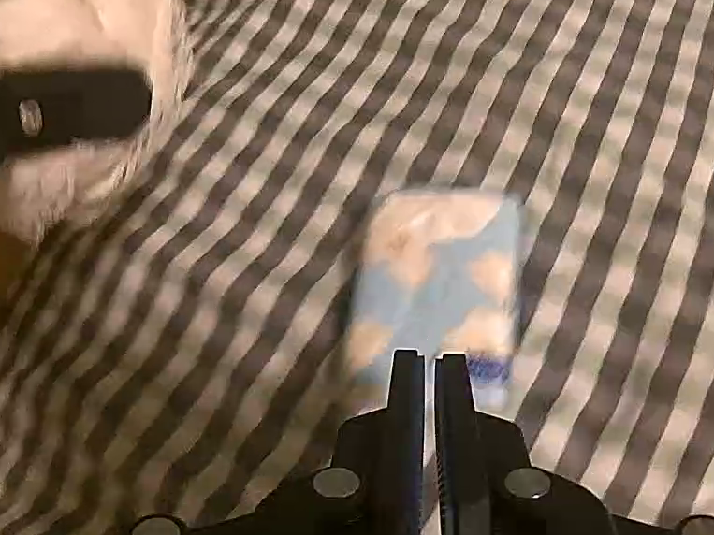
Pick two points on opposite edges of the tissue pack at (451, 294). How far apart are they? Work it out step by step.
Actual span ≈ 5.4 cm
Edges: (355, 280), (517, 304)
Span in pixels = √((517 - 355)² + (304 - 280)²) = 164 px
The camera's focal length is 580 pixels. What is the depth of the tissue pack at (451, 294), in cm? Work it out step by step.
Distance = focal length × actual span / span in pixels = 580 × 5.4 / 164 = 19.1 cm
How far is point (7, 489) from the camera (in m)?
0.162
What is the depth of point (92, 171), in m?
0.110
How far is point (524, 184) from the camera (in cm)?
20.7
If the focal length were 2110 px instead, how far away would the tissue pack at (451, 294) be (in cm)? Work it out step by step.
Distance = focal length × actual span / span in pixels = 2110 × 5.4 / 164 = 69.5 cm
